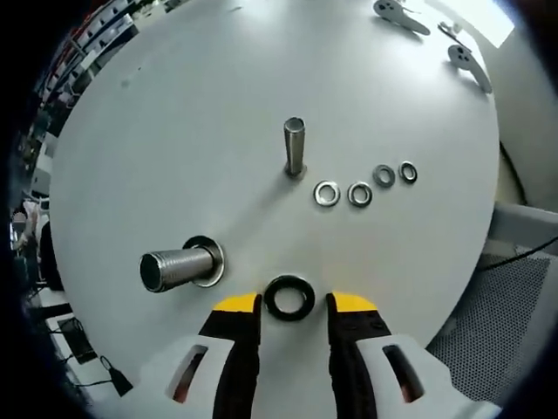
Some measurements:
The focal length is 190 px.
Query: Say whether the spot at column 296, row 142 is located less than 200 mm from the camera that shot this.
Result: yep
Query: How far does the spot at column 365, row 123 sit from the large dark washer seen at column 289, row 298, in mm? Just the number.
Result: 156
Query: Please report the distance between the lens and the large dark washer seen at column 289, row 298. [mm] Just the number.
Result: 124
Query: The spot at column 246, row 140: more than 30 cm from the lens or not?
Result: nope
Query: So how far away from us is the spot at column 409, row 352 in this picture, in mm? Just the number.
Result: 43
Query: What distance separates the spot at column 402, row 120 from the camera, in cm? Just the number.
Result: 14.1
